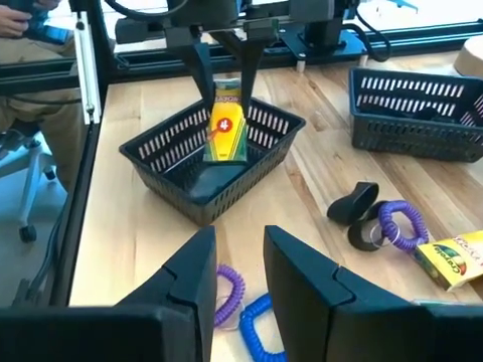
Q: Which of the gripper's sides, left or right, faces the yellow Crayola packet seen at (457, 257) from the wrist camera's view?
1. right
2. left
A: 1. right
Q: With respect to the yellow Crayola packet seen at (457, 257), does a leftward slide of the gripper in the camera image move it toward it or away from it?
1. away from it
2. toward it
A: 1. away from it
